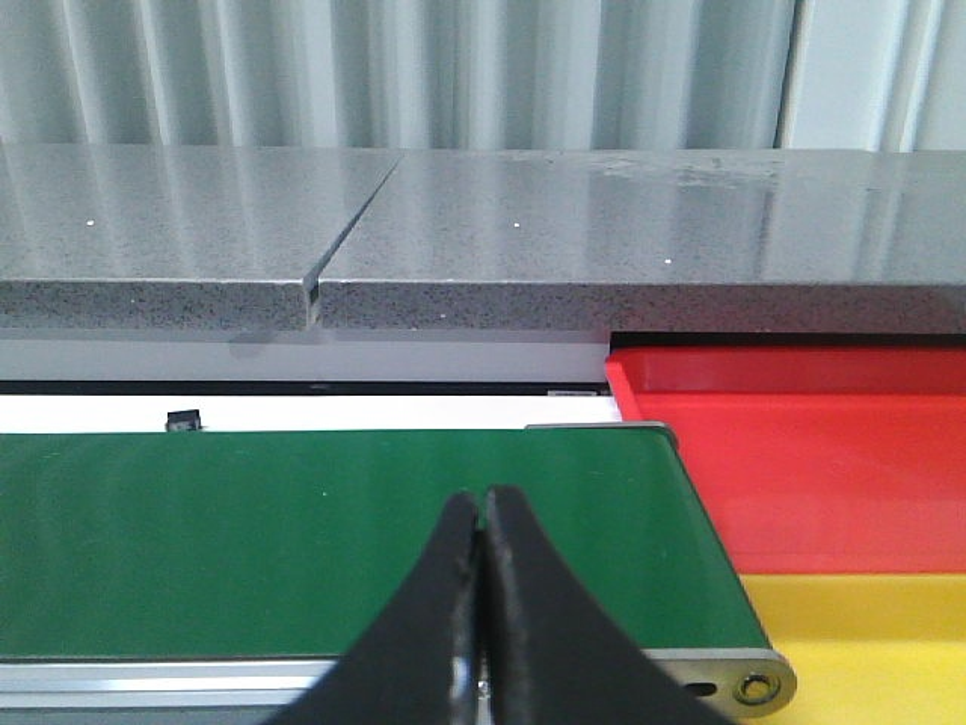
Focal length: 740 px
Query: Which is closer to the gripper's fingertips, the red plastic tray at x=823, y=453 or the yellow plastic tray at x=873, y=642?
Result: yellow plastic tray
